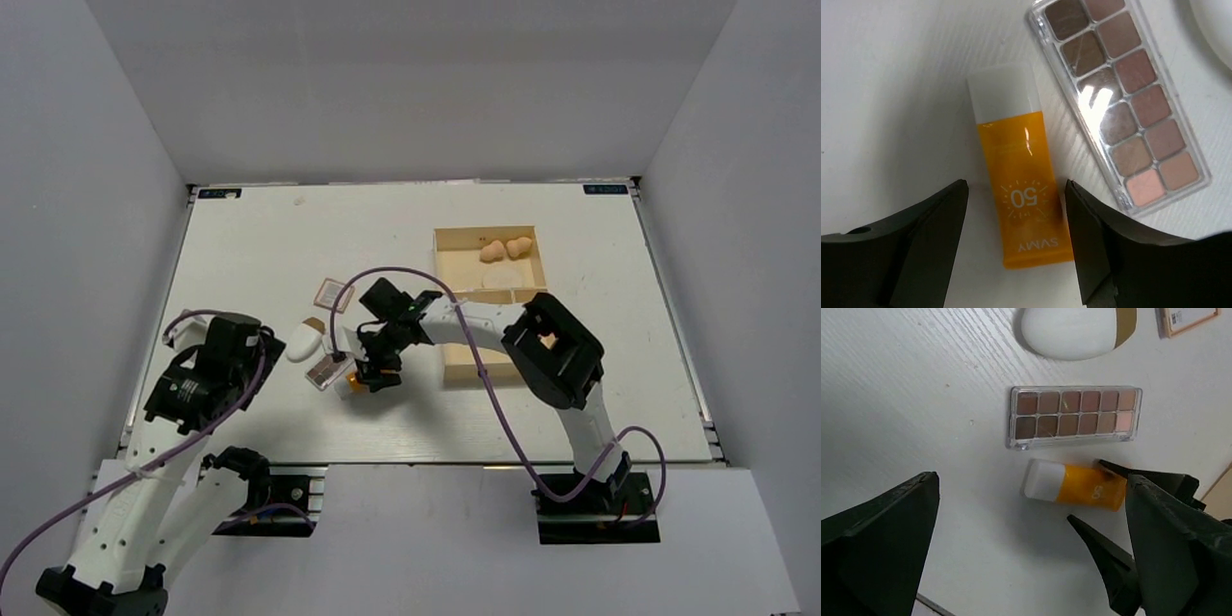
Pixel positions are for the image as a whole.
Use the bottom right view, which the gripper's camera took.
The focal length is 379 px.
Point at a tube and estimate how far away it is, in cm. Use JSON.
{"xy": [1075, 486], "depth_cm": 34.0}
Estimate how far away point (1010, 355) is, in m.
0.297
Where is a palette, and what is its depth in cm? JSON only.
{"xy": [1075, 417], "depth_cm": 33.5}
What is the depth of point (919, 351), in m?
0.265
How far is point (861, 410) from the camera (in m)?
0.258
